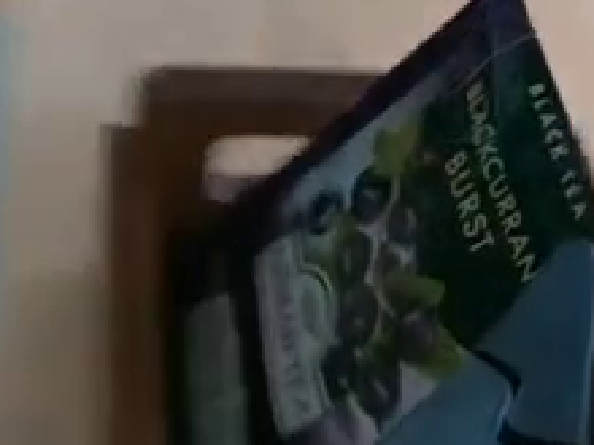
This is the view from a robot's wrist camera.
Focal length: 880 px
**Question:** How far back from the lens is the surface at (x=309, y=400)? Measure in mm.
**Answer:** 151

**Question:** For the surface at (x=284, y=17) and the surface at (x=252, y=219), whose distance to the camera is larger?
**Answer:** surface at (x=284, y=17)

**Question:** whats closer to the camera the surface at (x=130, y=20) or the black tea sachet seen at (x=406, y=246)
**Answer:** black tea sachet seen at (x=406, y=246)

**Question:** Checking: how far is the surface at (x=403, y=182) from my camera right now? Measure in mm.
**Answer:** 142

